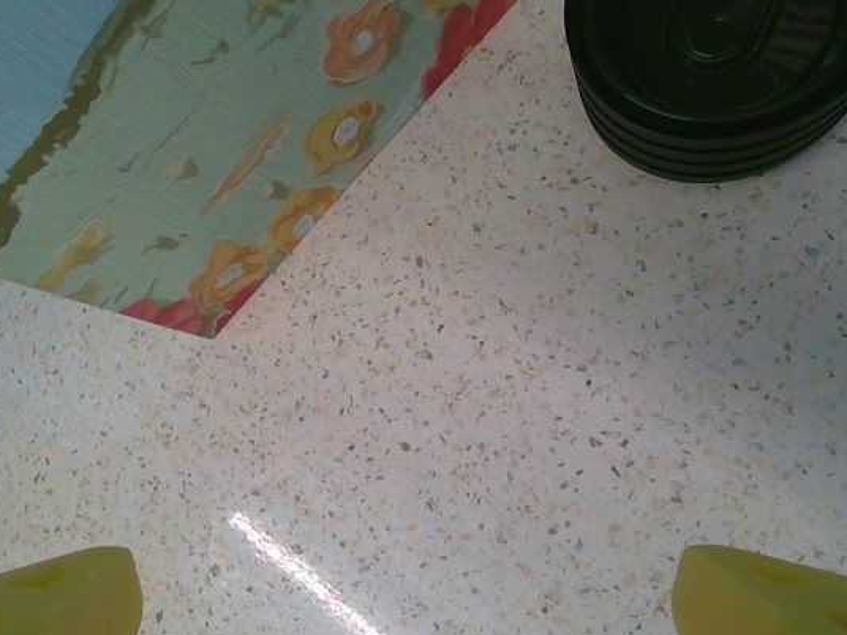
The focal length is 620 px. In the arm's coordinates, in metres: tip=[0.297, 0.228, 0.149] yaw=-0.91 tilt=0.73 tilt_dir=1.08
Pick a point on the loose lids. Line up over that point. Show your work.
Loose lids: pixel (726, 57)
Where the gripper would land: (535, 515)
Gap right in the picture ≈ 0.069 m
Gap up in the picture ≈ 0.136 m
Picture right, in the arm's axes = (cos(yaw), sin(yaw)) = (cos(-0.91), sin(-0.91)) = (0.614, -0.790)
Picture up, in the arm's axes = (-sin(yaw), cos(yaw)) = (0.790, 0.614)
Move = gap right × picture right + gap up × picture up = 0.069 × (0.614, -0.790) + 0.136 × (0.790, 0.614) = (0.150, 0.029) m
New position = tip + move = (0.297, 0.228) + (0.150, 0.029) = (0.447, 0.257) m
Distance to move = √(0.150² + 0.029²) = 0.153 m
Lined up already (within 0.02 m)? 0.153 ≥ 0.02, so no
